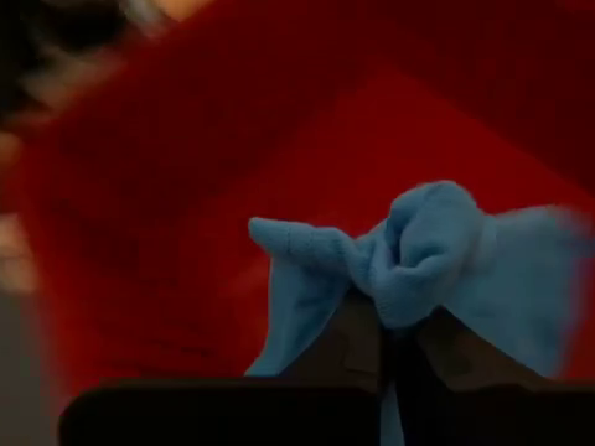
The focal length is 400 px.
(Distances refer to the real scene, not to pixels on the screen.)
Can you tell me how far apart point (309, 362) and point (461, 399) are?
0.075 ft

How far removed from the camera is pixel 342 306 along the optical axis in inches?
3.35

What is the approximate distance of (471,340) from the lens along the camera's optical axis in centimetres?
6.8

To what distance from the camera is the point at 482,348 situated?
65 mm

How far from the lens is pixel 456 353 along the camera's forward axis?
0.063 meters

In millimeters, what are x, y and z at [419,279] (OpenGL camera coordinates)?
(25, -12, -81)

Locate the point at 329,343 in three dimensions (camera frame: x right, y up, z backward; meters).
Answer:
(0.005, -0.021, -0.068)

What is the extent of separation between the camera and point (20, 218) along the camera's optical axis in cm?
32.0

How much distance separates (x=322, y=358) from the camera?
0.064m

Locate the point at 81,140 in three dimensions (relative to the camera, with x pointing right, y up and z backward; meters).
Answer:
(-0.199, 0.076, -0.392)

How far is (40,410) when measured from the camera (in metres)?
0.456

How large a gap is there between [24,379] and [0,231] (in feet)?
0.762

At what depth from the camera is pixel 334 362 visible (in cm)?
6.2

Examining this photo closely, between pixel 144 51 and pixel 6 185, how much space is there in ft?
0.522

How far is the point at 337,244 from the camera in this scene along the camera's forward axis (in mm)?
100

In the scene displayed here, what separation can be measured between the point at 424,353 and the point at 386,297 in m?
0.017

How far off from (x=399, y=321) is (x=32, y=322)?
56.6 centimetres
